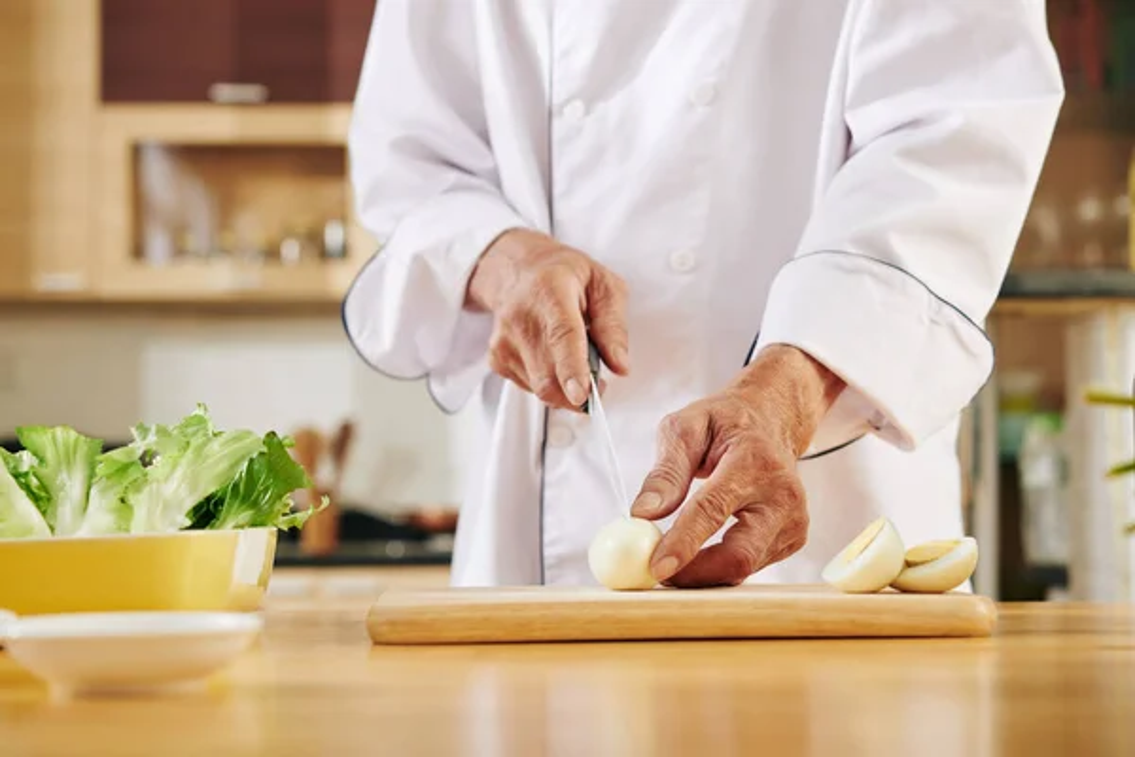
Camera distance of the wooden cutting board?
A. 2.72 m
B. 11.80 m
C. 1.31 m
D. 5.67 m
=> C
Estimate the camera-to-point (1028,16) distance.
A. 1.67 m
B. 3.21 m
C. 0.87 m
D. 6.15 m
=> A
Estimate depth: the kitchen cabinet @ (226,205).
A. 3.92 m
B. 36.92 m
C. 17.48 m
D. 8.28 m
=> A
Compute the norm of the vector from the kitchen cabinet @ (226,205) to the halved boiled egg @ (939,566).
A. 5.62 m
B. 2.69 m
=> B
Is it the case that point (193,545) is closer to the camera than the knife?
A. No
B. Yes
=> B
